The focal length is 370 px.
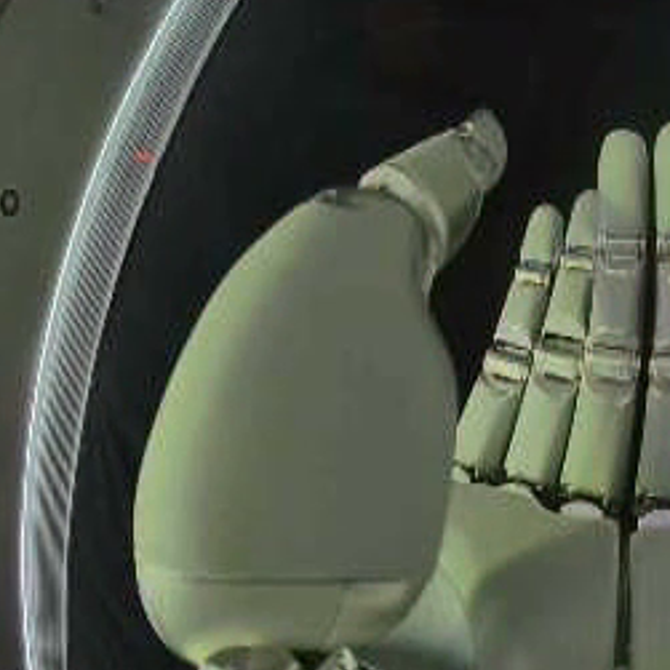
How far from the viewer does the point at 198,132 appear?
4.048ft

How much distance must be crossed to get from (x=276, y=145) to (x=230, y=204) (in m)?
0.197

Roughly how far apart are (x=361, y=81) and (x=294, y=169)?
268 mm

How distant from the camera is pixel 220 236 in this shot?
1042mm

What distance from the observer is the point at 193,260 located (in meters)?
1.090

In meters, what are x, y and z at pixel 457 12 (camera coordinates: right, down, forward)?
(0.294, -0.685, 0.746)

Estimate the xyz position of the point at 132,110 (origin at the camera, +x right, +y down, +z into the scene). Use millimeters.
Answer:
(-849, -660, 1231)

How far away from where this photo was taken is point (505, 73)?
0.650 meters

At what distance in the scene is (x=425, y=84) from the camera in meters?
0.772

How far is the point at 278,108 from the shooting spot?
40.61 inches

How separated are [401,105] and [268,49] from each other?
2.141ft

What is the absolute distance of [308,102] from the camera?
3.181 ft

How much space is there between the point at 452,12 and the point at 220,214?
823 millimetres

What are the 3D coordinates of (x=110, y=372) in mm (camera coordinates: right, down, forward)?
(-831, 130, 1227)

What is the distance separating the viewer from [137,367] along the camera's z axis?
3.767 ft

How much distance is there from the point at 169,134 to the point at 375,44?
2.988 ft

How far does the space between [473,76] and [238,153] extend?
2.420ft

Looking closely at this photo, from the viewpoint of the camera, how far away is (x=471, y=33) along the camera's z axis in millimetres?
719
